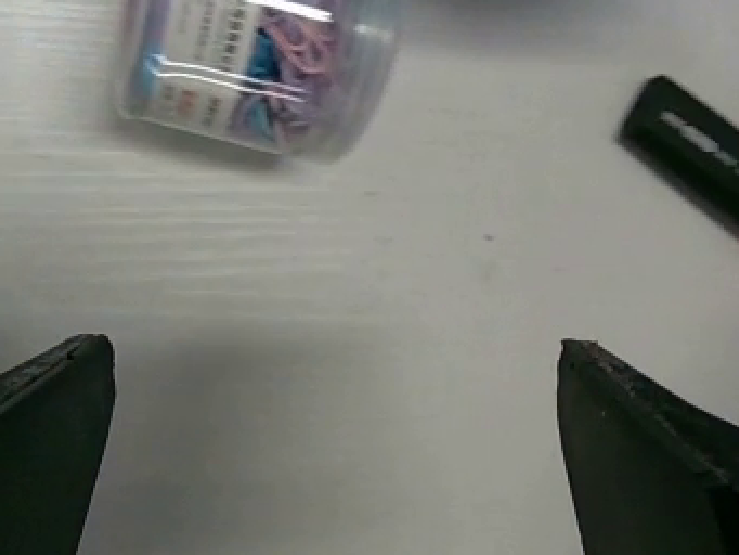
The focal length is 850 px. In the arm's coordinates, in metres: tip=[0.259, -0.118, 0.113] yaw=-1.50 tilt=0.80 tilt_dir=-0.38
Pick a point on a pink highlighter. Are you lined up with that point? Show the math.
Pink highlighter: at (677, 135)
Spot straight below the gripper: (202, 266)
Offset right in the image: about 0.151 m
Offset up in the image: about 0.034 m
Image right, in the arm's axes = (cos(yaw), sin(yaw)) = (cos(-1.50), sin(-1.50)) = (0.071, -0.997)
Image up, in the arm's axes = (-sin(yaw), cos(yaw)) = (0.997, 0.071)
Move = offset right * image right + offset up * image up = 0.151 * (0.071, -0.997) + 0.034 * (0.997, 0.071) = (0.045, -0.148) m
Target = tip + move = (0.259, -0.118) + (0.045, -0.148) = (0.304, -0.266) m
Length of the move = sqrt(0.045^2 + (-0.148)^2) = 0.155 m
Lined up (within 0.02 m)? 0.155 >= 0.02, so no
